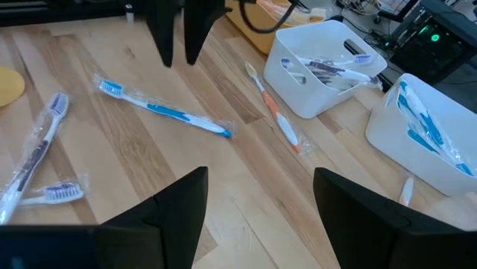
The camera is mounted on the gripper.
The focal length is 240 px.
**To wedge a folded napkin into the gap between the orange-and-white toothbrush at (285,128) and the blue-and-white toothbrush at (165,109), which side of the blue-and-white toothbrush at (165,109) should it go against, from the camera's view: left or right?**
Right.

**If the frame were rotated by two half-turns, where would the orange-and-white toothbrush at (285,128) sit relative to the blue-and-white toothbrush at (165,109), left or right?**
Right.

